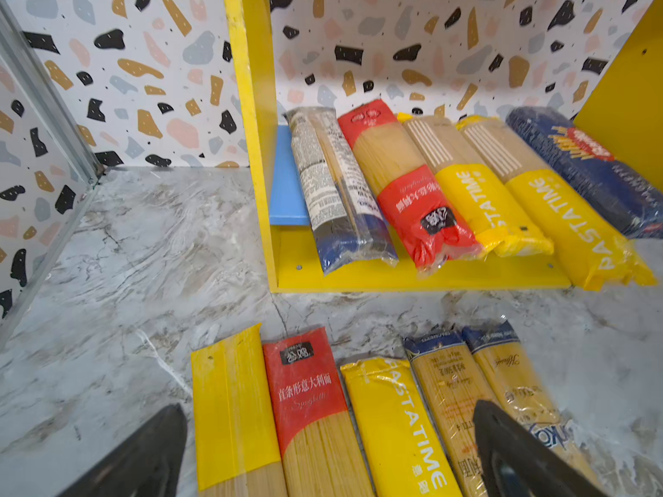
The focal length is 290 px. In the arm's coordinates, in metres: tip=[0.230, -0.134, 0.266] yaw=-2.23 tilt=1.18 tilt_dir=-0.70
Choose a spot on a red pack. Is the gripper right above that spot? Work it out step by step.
Red pack: at (301, 369)
Going straight down, the gripper lands at: (305, 495)
Gap right in the picture ≈ -0.011 m
Gap up in the picture ≈ 0.107 m
Picture right, in the arm's axes = (cos(yaw), sin(yaw)) = (cos(-2.23), sin(-2.23)) = (-0.612, -0.790)
Picture up, in the arm's axes = (-sin(yaw), cos(yaw)) = (0.790, -0.612)
Move = gap right * picture right + gap up * picture up = -0.011 * (-0.612, -0.790) + 0.107 * (0.790, -0.612) = (0.091, -0.057) m
Target = tip + move = (0.230, -0.134) + (0.091, -0.057) = (0.321, -0.191) m
Length of the move = sqrt(0.091^2 + (-0.057)^2) = 0.107 m
Lined up (within 0.02 m)? 0.107 >= 0.02, so no
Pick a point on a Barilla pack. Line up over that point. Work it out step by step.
Barilla pack: at (620, 194)
Going straight down, the gripper lands at: (305, 495)
Gap right in the picture ≈ 0.347 m
Gap up in the picture ≈ 0.245 m
Picture right, in the arm's axes = (cos(yaw), sin(yaw)) = (cos(-2.23), sin(-2.23)) = (-0.612, -0.790)
Picture up, in the arm's axes = (-sin(yaw), cos(yaw)) = (0.790, -0.612)
Move = gap right * picture right + gap up * picture up = 0.347 * (-0.612, -0.790) + 0.245 * (0.790, -0.612) = (-0.019, -0.424) m
Target = tip + move = (0.230, -0.134) + (-0.019, -0.424) = (0.211, -0.558) m
Length of the move = sqrt((-0.019)^2 + (-0.424)^2) = 0.424 m
Lined up to begin with (within 0.02 m)? 0.424 >= 0.02, so no
